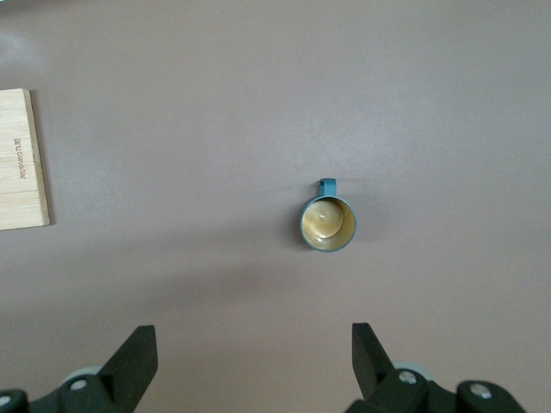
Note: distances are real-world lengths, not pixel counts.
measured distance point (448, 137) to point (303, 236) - 29.2 centimeters
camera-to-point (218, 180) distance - 57.5 centimeters
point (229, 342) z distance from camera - 59.6 centimeters
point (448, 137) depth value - 55.1 centimeters
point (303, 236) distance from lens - 54.3 centimeters
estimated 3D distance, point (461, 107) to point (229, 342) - 56.6 centimeters
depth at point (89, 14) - 56.3 centimeters
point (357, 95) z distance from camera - 55.3 centimeters
